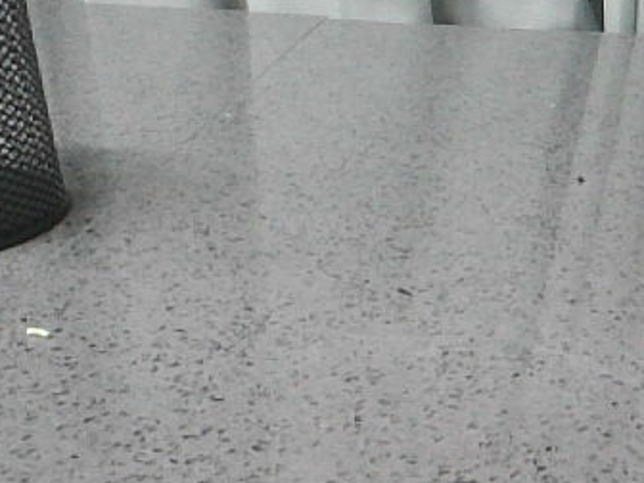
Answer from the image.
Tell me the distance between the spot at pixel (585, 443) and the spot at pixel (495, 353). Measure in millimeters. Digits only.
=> 47
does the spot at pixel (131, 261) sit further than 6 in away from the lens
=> Yes
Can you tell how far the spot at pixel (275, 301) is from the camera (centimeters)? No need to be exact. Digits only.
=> 31
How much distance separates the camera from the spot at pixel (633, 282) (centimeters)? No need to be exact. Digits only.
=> 31
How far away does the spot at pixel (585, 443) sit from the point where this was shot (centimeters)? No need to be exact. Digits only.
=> 23
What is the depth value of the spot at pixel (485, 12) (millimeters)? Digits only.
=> 656
